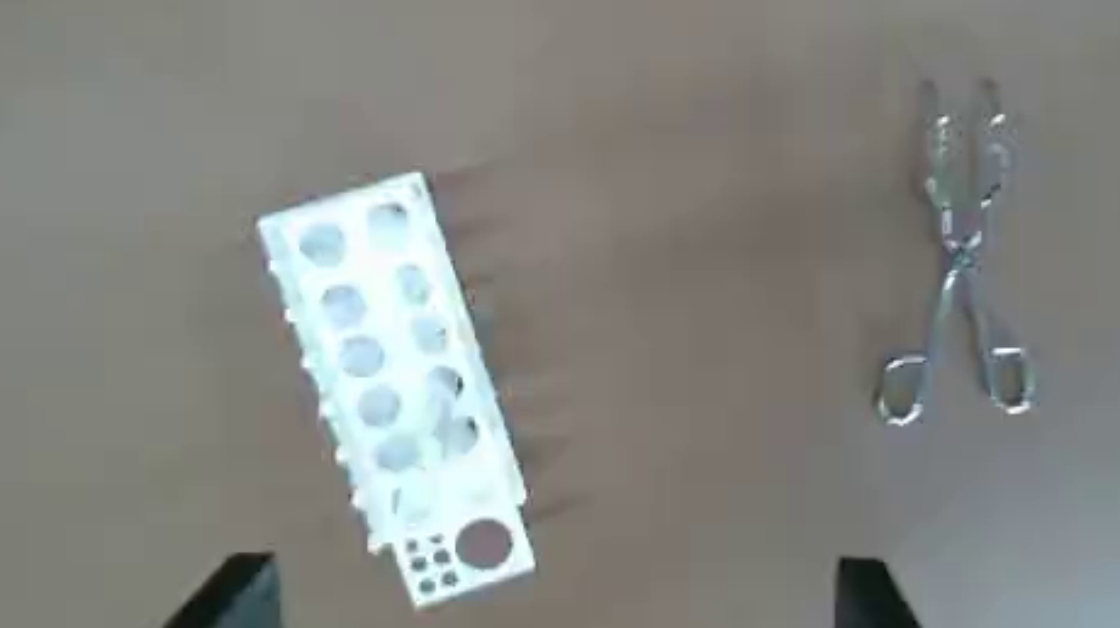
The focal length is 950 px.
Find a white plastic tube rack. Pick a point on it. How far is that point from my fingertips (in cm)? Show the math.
Where the fingertips would meet: pixel (565, 570), depth ≈ 15.6 cm
White plastic tube rack: pixel (398, 385), depth ≈ 49.4 cm
Ahead = object depth - fingertip depth = 49.4 - 15.6 = 33.8 cm
Right of the fingertips ≈ -10.5 cm
Down from the fingertips ≈ 1.3 cm
Distance = sqrt(ahead^2 + right^2 + down^2) = sqrt(33.8^2 + (-10.5)^2 + 1.3^2) = 35.4 cm
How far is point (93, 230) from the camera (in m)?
0.550
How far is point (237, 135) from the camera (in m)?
0.554
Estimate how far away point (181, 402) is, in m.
0.574
